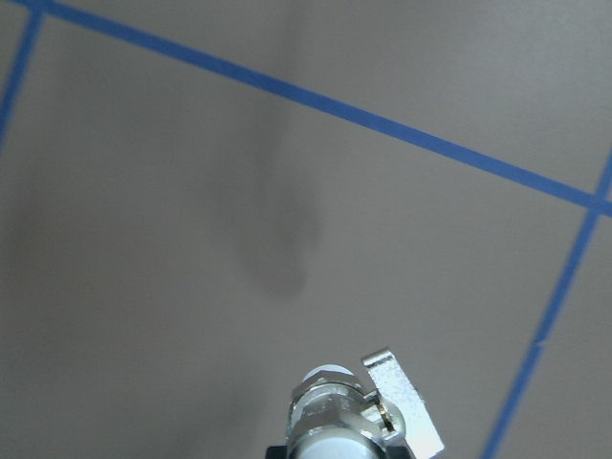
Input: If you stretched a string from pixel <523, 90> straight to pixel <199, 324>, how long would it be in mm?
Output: 259 millimeters
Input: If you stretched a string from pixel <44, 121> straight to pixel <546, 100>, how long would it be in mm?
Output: 320 millimeters
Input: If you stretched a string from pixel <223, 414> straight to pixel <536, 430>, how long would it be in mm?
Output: 215 millimeters
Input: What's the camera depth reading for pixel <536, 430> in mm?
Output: 305 millimeters
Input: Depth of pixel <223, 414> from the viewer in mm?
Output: 298 millimeters
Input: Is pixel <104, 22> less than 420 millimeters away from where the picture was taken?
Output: Yes
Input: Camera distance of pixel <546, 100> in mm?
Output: 286 millimeters
